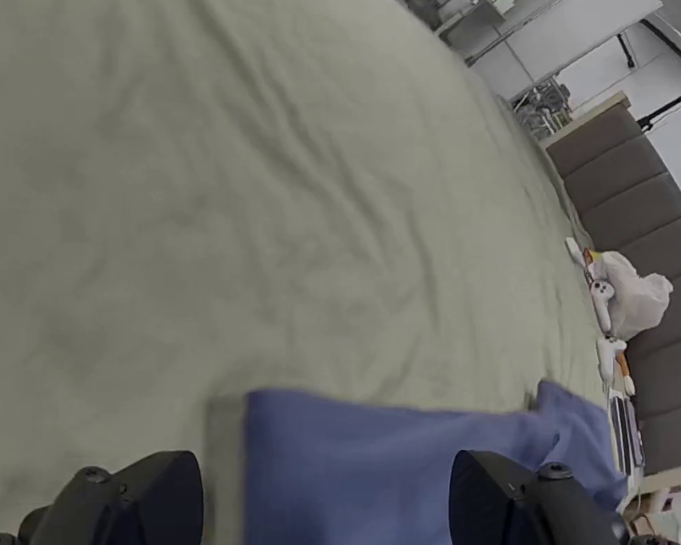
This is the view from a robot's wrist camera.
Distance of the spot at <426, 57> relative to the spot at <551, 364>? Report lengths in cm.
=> 58.7 cm
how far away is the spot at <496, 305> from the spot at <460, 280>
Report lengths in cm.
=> 6.6 cm
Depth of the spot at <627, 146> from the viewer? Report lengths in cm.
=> 99.9 cm
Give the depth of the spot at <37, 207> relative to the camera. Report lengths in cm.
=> 12.1 cm
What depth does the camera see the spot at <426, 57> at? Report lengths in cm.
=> 67.7 cm
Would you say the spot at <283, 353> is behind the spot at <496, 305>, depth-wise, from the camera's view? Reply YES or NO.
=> NO
